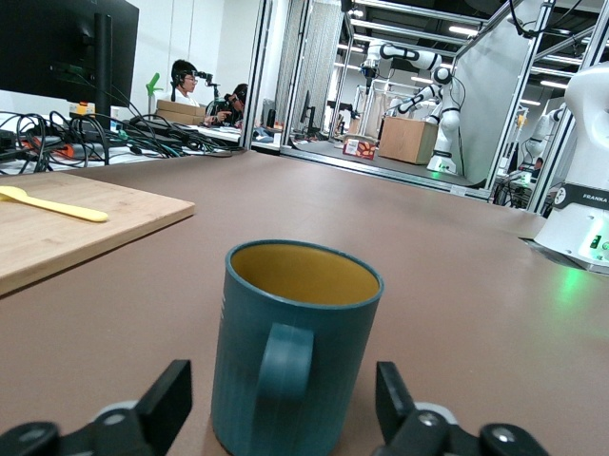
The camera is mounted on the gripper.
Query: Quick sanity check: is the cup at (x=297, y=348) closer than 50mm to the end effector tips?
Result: yes
